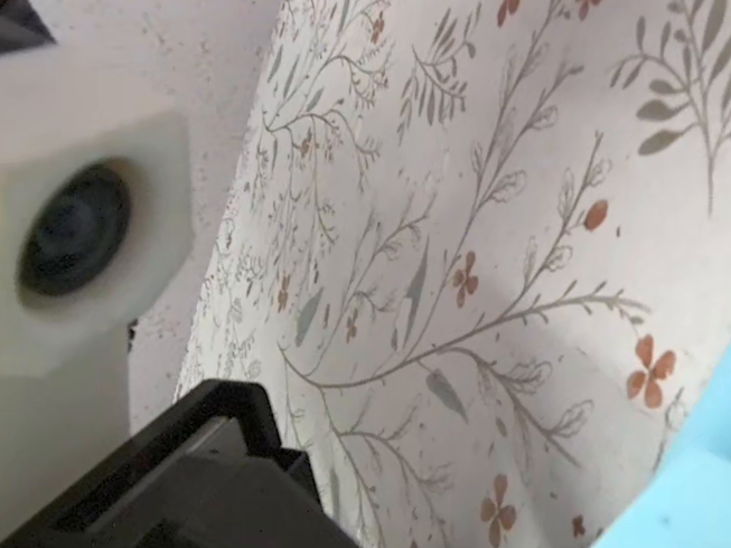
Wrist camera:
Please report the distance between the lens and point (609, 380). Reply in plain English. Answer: The photo places point (609, 380) at a depth of 5.3 in.
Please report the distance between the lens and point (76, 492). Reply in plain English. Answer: The photo places point (76, 492) at a depth of 6.2 in.
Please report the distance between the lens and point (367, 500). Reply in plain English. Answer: The photo places point (367, 500) at a depth of 9.3 in.
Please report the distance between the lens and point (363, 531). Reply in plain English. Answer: The photo places point (363, 531) at a depth of 9.2 in.
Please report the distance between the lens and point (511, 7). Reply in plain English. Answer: The photo places point (511, 7) at a depth of 8.4 in.
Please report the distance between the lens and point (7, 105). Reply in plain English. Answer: The photo places point (7, 105) at a depth of 4.1 in.
